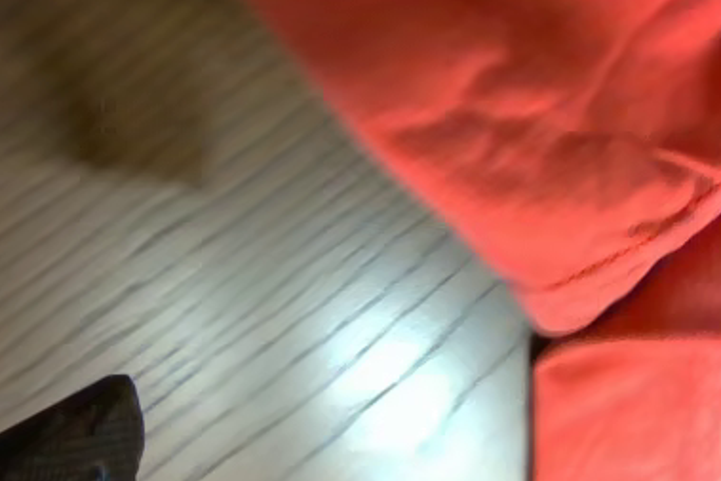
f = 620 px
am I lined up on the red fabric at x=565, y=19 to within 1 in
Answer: No
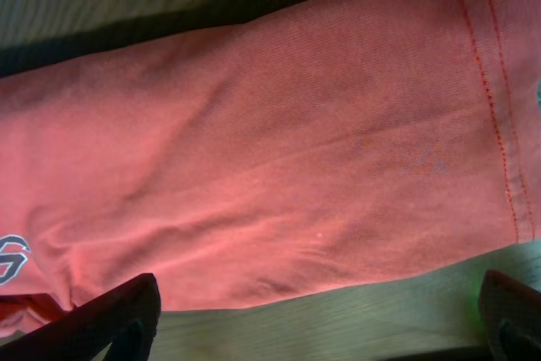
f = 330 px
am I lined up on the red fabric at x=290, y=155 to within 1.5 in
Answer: Yes
